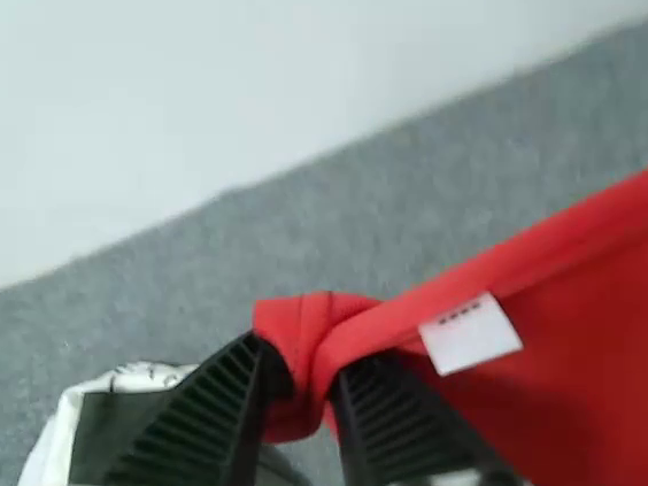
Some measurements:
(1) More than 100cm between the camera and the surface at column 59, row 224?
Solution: No.
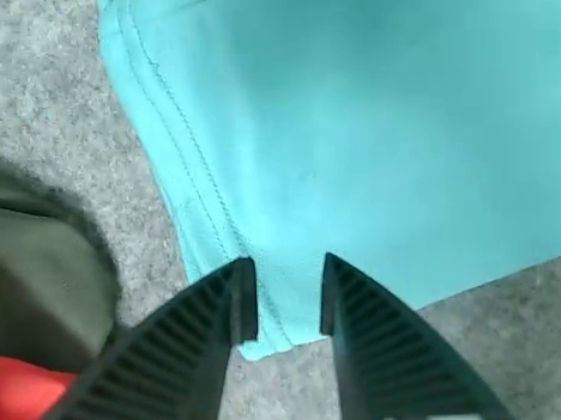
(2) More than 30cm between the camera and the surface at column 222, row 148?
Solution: No.
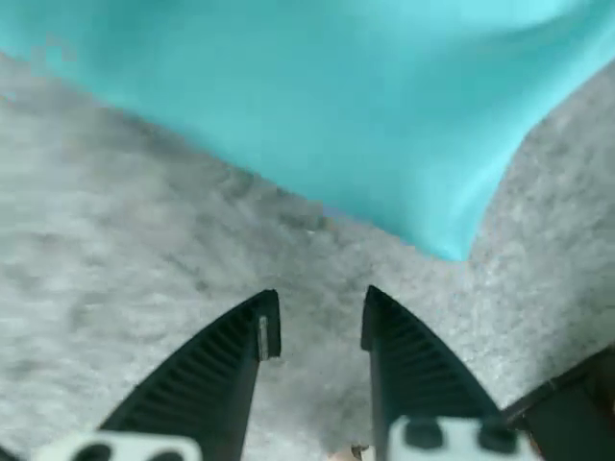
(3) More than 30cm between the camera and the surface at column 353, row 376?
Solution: No.
